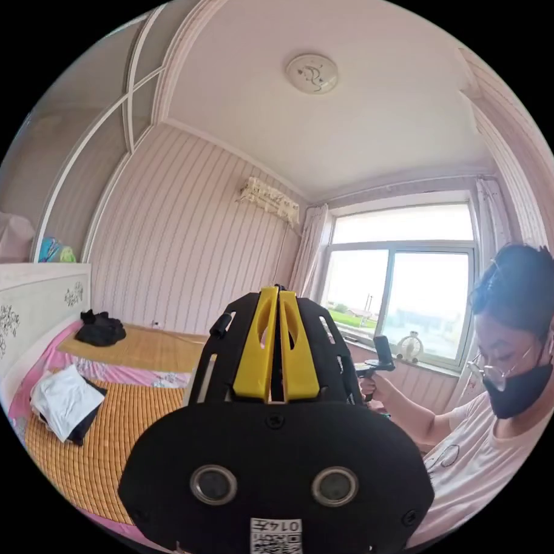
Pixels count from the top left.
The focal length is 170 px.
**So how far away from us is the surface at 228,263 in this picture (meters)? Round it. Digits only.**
2.5

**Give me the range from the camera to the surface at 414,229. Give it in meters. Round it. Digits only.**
2.1

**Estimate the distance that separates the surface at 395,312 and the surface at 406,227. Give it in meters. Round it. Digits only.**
1.3

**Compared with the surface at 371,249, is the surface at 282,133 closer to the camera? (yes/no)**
yes

